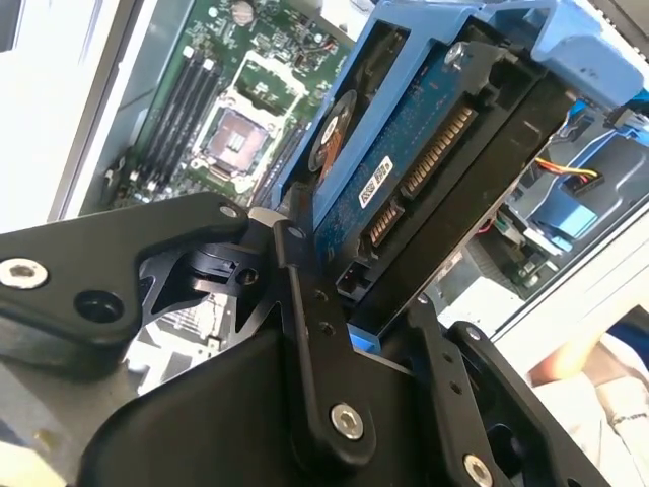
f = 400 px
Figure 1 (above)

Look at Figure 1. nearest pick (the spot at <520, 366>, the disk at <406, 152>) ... the disk at <406, 152>
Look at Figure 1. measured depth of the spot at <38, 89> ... 0.436m
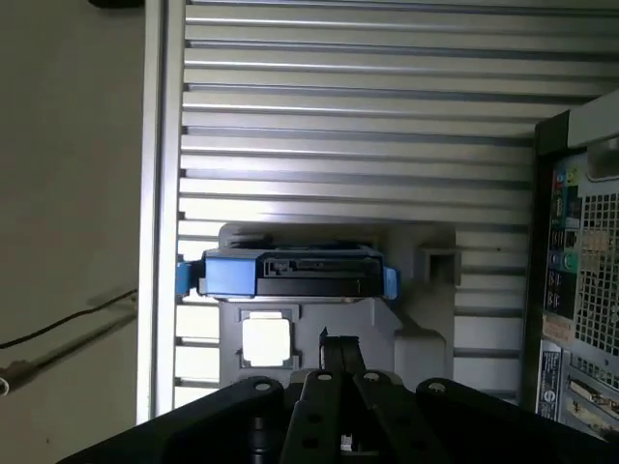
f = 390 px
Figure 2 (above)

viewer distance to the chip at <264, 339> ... 0.339m
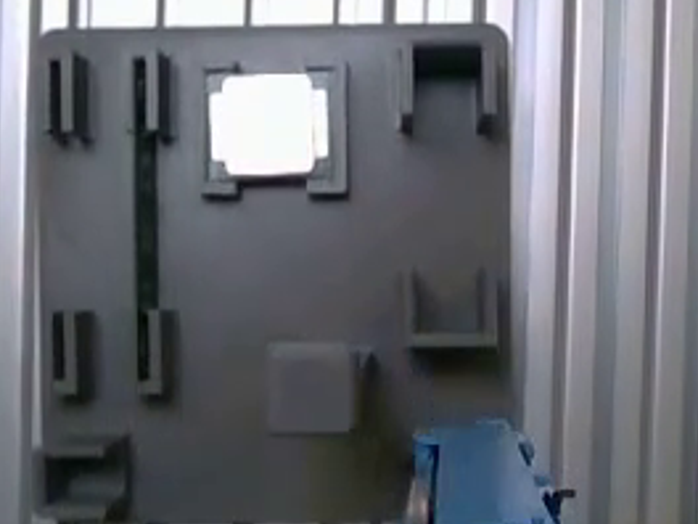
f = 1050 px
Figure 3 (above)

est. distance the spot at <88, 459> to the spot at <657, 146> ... 0.282m
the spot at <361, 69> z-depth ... 0.465m
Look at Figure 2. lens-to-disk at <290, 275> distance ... 0.201m
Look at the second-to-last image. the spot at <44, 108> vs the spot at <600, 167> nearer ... the spot at <600, 167>
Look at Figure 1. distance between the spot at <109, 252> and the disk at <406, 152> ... 0.072m
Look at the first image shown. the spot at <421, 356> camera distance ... 0.098m
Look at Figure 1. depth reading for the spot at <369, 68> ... 0.153m
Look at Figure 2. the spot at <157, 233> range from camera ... 0.359m
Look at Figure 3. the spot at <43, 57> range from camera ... 0.472m
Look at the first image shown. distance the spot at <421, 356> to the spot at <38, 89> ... 0.516m
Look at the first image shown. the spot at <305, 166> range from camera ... 0.184m
